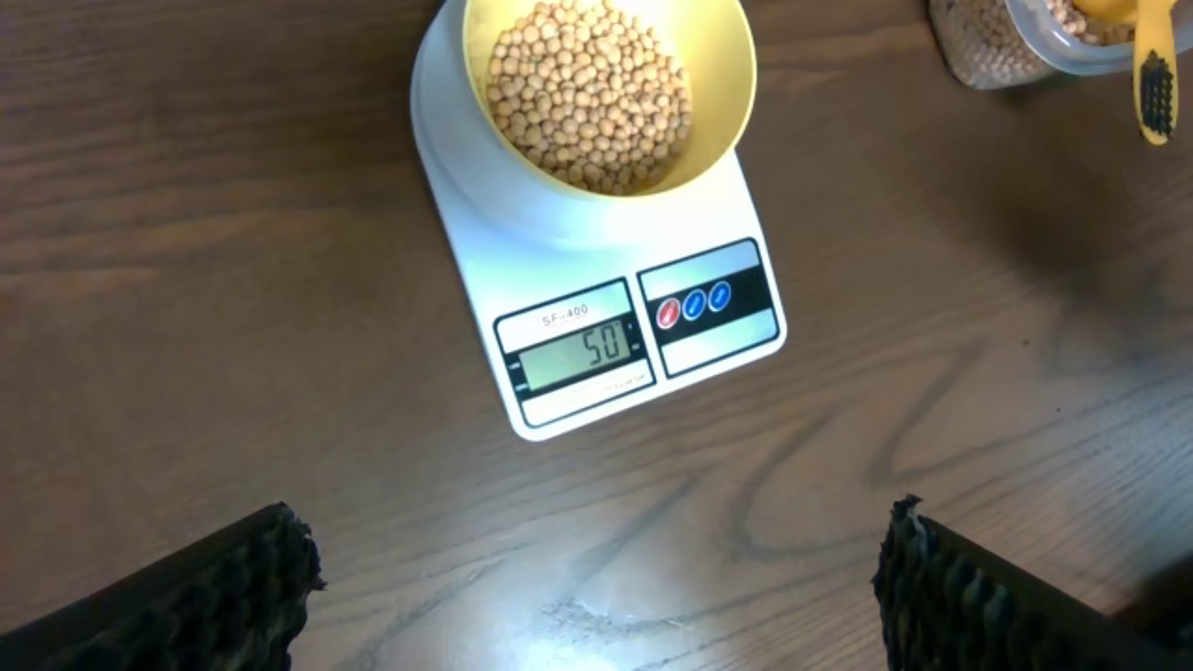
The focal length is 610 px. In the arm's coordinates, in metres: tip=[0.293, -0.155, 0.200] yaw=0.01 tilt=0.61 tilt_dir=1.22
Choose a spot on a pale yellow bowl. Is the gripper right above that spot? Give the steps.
Pale yellow bowl: pixel (705, 58)
Spot straight below the gripper: (498, 451)
Error right in the picture ≈ 0.083 m
Error up in the picture ≈ 0.178 m
Picture right, in the arm's axes = (cos(yaw), sin(yaw)) = (cos(0.01), sin(0.01)) = (1.000, 0.010)
Picture up, in the arm's axes = (-sin(yaw), cos(yaw)) = (-0.010, 1.000)
Move = error right * picture right + error up * picture up = 0.083 * (1.000, 0.010) + 0.178 * (-0.010, 1.000) = (0.081, 0.179) m
Goal = tip + move = (0.293, -0.155) + (0.081, 0.179) = (0.374, 0.024) m
Length of the move = sqrt(0.081^2 + 0.179^2) = 0.196 m
Lined up (within 0.02 m)? 0.196 >= 0.02, so no
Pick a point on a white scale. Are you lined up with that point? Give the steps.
White scale: pixel (623, 291)
Spot straight below the gripper: (498, 451)
Error right in the picture ≈ 0.057 m
Error up in the picture ≈ 0.077 m
Picture right, in the arm's axes = (cos(yaw), sin(yaw)) = (cos(0.01), sin(0.01)) = (1.000, 0.010)
Picture up, in the arm's axes = (-sin(yaw), cos(yaw)) = (-0.010, 1.000)
Move = error right * picture right + error up * picture up = 0.057 * (1.000, 0.010) + 0.077 * (-0.010, 1.000) = (0.056, 0.078) m
Goal = tip + move = (0.293, -0.155) + (0.056, 0.078) = (0.349, -0.077) m
Length of the move = sqrt(0.056^2 + 0.078^2) = 0.096 m
Lined up (within 0.02 m)? 0.096 >= 0.02, so no
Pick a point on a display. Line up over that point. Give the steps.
Display: pixel (593, 347)
Spot straight below the gripper: (498, 451)
Error right in the picture ≈ 0.043 m
Error up in the picture ≈ 0.051 m
Picture right, in the arm's axes = (cos(yaw), sin(yaw)) = (cos(0.01), sin(0.01)) = (1.000, 0.010)
Picture up, in the arm's axes = (-sin(yaw), cos(yaw)) = (-0.010, 1.000)
Move = error right * picture right + error up * picture up = 0.043 * (1.000, 0.010) + 0.051 * (-0.010, 1.000) = (0.042, 0.051) m
Goal = tip + move = (0.293, -0.155) + (0.042, 0.051) = (0.335, -0.104) m
Length of the move = sqrt(0.042^2 + 0.051^2) = 0.066 m
Lined up already (within 0.02 m)? 0.066 >= 0.02, so no
